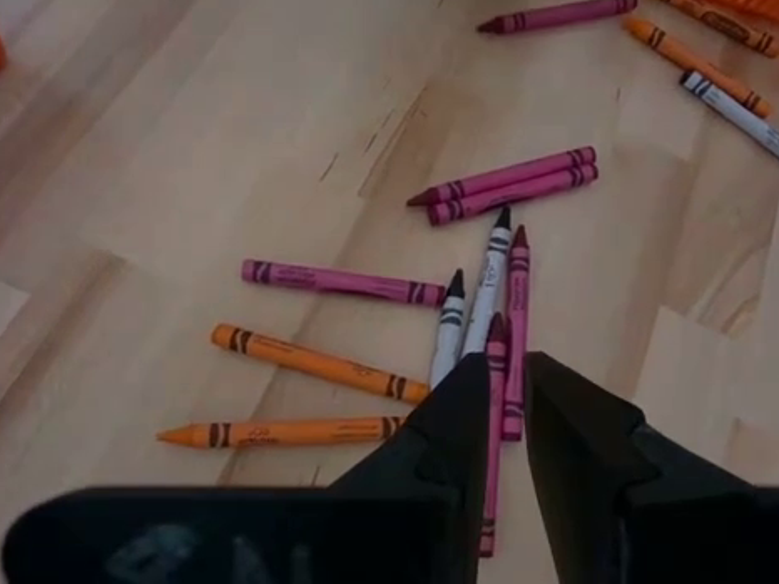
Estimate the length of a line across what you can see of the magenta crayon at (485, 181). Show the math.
Real size ≈ 9.2 cm
Edge pixels: (407, 203), (594, 152)
Size in pixels = √((594 - 407)² + (203 - 152)²) = 194 px
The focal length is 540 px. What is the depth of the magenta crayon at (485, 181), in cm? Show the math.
Depth = focal length · real size / size in pixels = 540 · 9.2 / 194 = 25.6 cm
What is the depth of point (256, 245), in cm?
21.9
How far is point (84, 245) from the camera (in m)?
0.21
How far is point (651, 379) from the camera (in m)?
0.23
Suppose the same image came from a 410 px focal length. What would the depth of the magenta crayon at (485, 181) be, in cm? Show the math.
Depth = focal length · real size / size in pixels = 410 · 9.2 / 194 = 19.4 cm
